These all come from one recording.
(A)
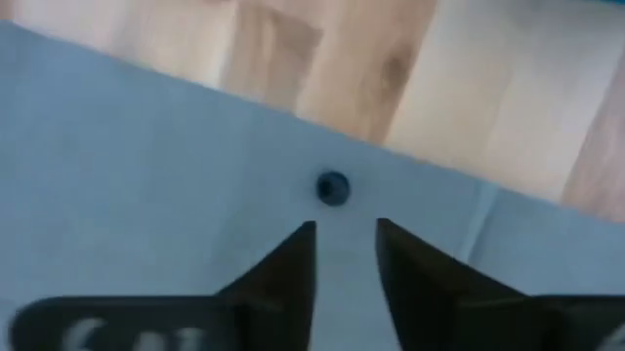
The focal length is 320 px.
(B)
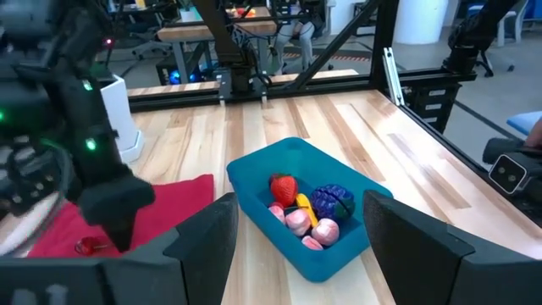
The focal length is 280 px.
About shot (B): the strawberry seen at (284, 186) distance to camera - 0.381 m.
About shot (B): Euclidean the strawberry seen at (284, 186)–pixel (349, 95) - 0.450 m.
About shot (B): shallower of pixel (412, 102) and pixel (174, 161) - Pixel (174, 161).
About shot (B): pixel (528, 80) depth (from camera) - 3.002 m.
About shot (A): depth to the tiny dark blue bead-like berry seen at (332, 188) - 0.146 m.
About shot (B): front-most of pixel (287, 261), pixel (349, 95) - Pixel (287, 261).
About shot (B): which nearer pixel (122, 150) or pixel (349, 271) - Pixel (349, 271).
